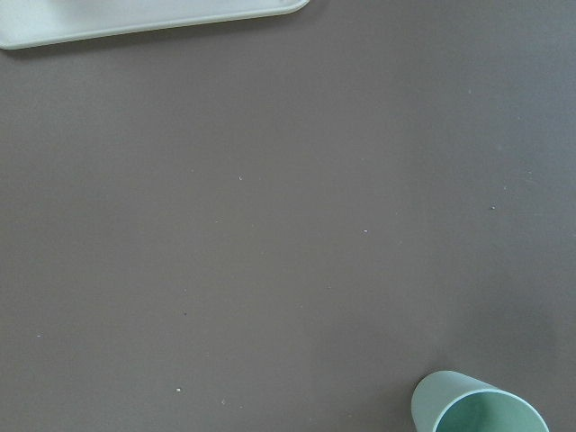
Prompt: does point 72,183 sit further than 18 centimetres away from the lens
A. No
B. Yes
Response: B

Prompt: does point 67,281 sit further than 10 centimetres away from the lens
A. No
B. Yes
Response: B

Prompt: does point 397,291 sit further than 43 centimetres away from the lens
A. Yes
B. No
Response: B

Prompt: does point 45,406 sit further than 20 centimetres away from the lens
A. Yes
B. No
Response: A

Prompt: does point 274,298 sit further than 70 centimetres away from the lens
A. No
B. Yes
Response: A

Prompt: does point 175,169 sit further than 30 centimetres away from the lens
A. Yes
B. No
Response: A

